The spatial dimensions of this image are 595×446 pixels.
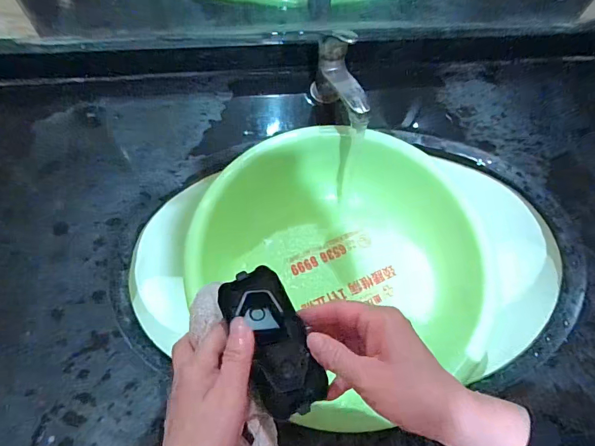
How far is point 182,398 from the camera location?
0.263 metres

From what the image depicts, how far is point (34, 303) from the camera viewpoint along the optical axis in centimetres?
40.5

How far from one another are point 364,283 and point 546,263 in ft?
0.747

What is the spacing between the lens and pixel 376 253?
0.544 meters

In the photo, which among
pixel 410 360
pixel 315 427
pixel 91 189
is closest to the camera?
pixel 410 360

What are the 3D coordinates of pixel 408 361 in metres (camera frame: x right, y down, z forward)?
(0.074, 0.092, 0.259)

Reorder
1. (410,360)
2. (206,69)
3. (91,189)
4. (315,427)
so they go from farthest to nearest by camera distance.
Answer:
1. (206,69)
2. (91,189)
3. (315,427)
4. (410,360)

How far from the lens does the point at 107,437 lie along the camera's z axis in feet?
1.180

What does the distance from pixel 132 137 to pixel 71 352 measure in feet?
0.835

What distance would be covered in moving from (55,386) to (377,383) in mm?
312

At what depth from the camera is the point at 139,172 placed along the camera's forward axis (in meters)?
0.467

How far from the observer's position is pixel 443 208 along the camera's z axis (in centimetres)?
47.8

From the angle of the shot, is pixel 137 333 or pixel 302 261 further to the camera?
pixel 302 261

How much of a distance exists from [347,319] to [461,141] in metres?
0.336

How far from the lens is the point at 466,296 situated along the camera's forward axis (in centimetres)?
45.9

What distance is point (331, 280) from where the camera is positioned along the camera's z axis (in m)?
0.530

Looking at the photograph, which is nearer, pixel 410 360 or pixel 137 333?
pixel 410 360

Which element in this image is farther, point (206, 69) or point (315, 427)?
point (206, 69)

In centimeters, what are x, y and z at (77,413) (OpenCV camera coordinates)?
(-20.5, 17.8, 36.5)

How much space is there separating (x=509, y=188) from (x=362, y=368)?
1.243ft

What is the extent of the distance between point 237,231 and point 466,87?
0.378 meters

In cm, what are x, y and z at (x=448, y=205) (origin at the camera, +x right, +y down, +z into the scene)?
(18.3, -2.1, 47.3)

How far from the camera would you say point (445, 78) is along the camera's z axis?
557mm
